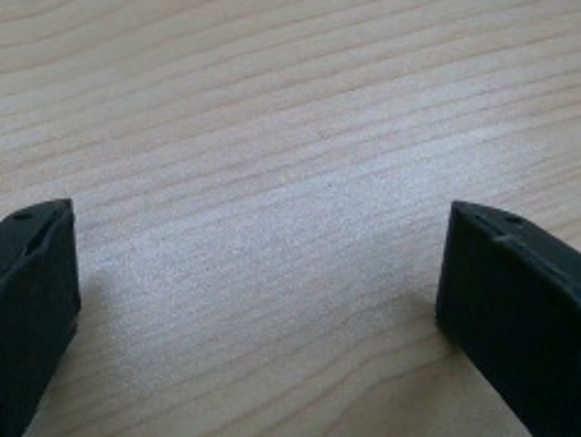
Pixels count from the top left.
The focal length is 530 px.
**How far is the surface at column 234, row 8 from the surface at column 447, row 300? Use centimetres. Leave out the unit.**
9.5

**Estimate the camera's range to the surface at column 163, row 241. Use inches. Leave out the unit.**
4.4

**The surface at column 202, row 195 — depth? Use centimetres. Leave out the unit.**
11.8

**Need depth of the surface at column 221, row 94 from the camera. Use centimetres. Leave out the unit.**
13.1

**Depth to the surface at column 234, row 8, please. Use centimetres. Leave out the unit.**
14.6

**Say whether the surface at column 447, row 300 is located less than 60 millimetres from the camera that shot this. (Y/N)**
N.

